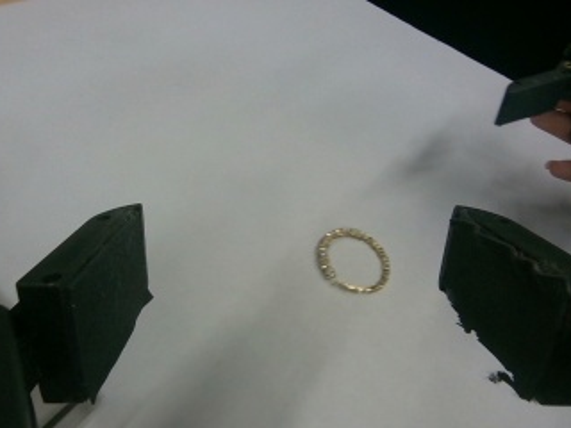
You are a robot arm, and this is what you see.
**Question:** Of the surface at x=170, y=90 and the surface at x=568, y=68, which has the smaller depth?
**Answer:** surface at x=568, y=68

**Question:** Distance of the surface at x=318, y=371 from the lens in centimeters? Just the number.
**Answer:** 18.6

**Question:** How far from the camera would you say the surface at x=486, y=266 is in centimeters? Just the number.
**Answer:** 8.5

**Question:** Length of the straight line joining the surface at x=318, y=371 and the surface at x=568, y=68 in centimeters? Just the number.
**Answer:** 22.3

